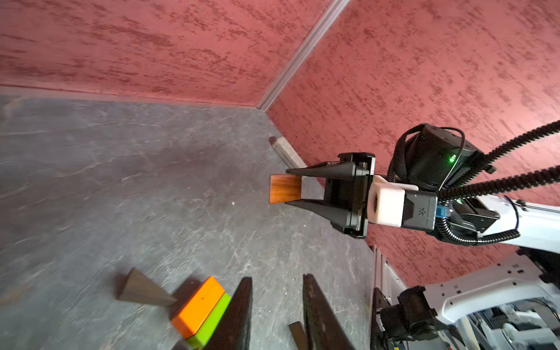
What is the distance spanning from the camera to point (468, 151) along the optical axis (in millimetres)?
235

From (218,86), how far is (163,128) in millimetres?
248

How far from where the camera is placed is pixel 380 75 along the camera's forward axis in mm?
675

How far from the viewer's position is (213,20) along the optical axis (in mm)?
423

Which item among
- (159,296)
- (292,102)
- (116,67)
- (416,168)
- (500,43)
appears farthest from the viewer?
(292,102)

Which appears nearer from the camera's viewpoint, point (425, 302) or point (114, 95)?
point (114, 95)

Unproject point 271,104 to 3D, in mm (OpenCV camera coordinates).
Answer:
(-30, -287, 875)

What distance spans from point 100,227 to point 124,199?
49mm

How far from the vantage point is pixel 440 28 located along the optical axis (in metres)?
0.583

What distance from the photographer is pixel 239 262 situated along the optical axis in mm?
362

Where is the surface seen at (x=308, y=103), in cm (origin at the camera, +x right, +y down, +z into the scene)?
(12.5, -27.0, 80.7)

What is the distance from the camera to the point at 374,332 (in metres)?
0.481

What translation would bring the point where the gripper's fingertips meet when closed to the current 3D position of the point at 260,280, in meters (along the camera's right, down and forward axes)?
(-0.032, 0.137, 0.274)

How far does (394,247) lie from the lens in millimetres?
776

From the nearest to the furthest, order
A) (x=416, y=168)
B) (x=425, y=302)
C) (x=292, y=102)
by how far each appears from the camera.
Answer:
(x=416, y=168)
(x=425, y=302)
(x=292, y=102)

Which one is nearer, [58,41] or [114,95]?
[58,41]

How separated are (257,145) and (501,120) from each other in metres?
0.720

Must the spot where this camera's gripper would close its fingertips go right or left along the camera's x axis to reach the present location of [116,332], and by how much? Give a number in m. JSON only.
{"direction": "left", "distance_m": 0.176}

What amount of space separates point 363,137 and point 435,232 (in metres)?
0.512

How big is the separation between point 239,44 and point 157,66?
0.704 feet

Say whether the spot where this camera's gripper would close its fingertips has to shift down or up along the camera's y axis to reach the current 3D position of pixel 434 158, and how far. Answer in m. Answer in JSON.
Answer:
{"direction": "up", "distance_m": 0.068}

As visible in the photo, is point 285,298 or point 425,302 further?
point 425,302

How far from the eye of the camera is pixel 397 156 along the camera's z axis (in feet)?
0.900

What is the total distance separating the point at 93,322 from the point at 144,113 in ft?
1.143

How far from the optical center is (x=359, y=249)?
702mm

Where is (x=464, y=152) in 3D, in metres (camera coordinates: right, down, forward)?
(0.222, -0.024, 0.234)

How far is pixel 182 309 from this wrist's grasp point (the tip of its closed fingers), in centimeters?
21.5
